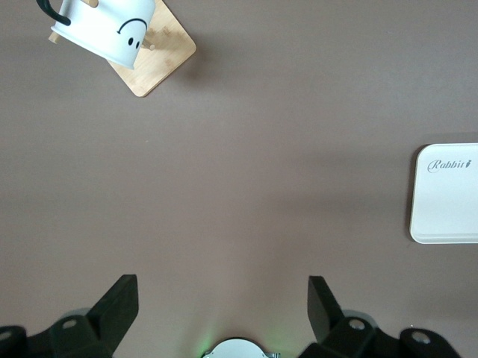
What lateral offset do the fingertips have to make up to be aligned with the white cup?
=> left 12.5 cm
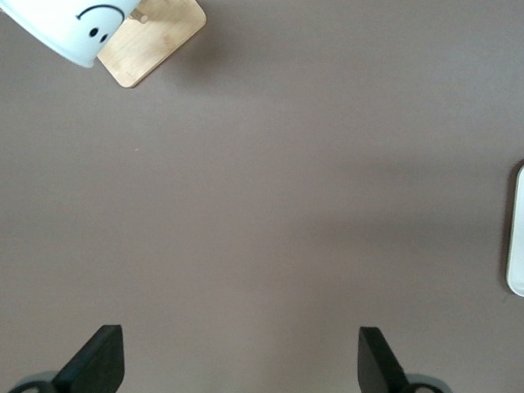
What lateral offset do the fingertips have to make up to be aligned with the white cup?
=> left 13.0 cm
